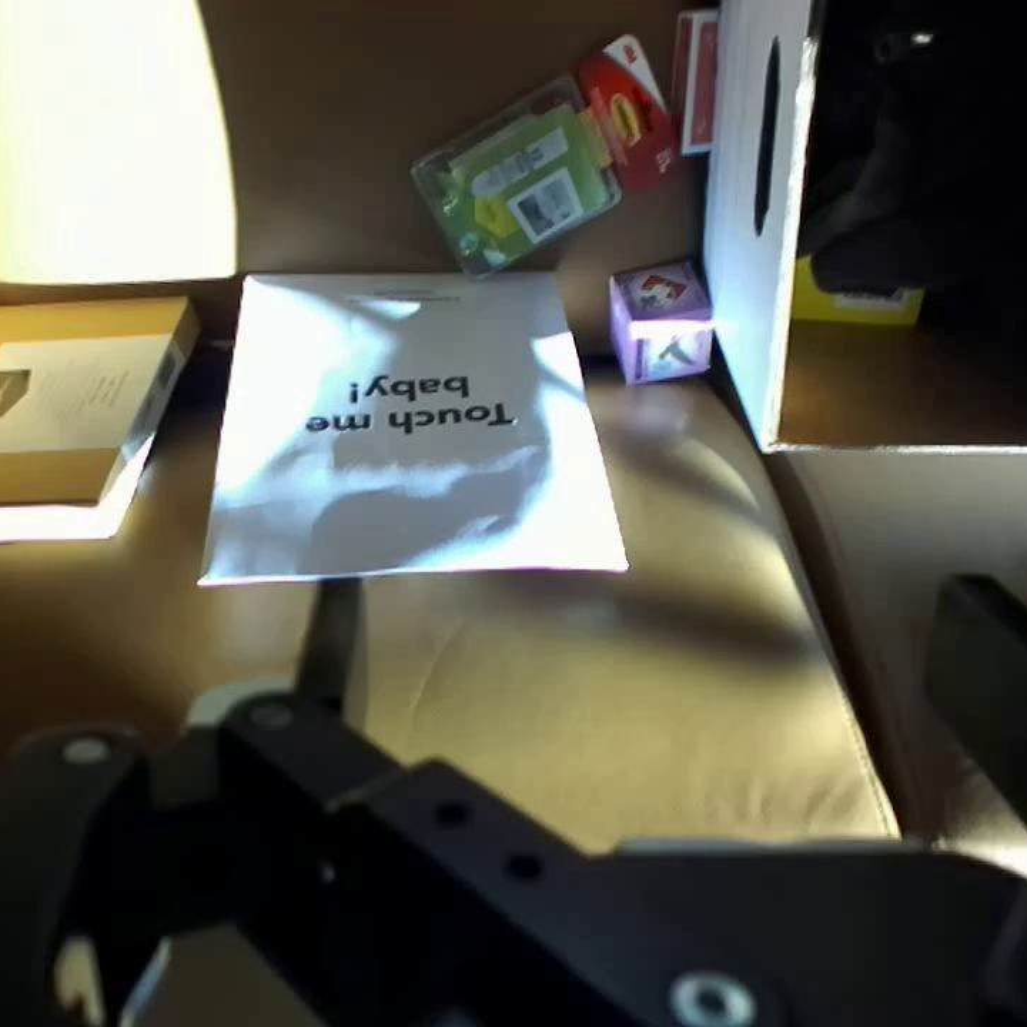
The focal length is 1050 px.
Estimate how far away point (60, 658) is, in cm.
56.9
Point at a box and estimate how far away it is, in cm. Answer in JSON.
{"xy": [6, 465], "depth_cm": 64.1}
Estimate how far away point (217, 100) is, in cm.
71.3
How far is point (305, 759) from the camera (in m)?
0.109
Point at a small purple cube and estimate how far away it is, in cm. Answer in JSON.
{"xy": [659, 294], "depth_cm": 77.9}
